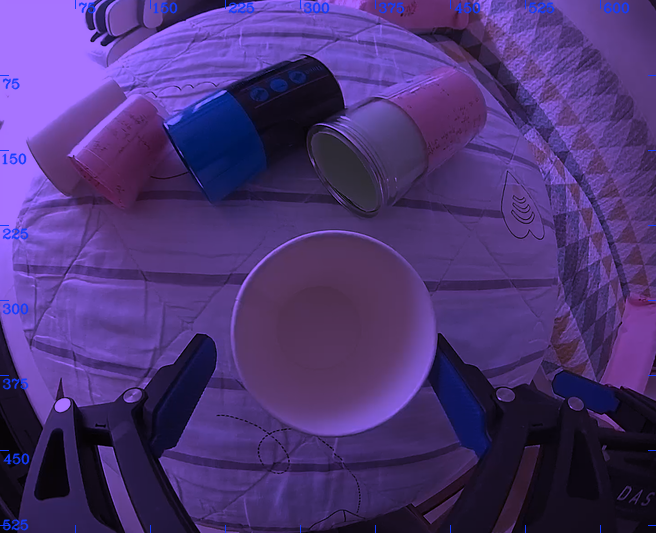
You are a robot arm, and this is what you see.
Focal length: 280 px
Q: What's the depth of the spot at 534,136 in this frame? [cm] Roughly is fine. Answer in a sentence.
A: The distance between the lens and the spot at 534,136 is 73 cm.
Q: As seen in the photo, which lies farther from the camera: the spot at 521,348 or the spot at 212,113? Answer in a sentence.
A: Given the spot at 521,348 and the spot at 212,113, the farther one from the lens is the spot at 521,348.
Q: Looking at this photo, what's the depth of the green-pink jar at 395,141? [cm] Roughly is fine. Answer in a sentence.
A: The image puts the green-pink jar at 395,141 at a depth of 14 cm.
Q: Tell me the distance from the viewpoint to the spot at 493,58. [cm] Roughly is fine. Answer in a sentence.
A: Relative to the camera, the spot at 493,58 sits at a depth of 72 cm.
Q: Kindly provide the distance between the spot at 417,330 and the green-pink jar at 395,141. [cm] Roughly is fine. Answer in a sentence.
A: The straight-line distance between the spot at 417,330 and the green-pink jar at 395,141 is 10 cm.
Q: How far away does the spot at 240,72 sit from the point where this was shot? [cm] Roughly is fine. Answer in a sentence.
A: The camera is separated from the spot at 240,72 by 20 cm.
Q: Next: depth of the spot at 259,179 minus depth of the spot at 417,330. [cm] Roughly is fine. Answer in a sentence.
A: The spot at 259,179 is farther from the camera than the spot at 417,330 by 9 cm.
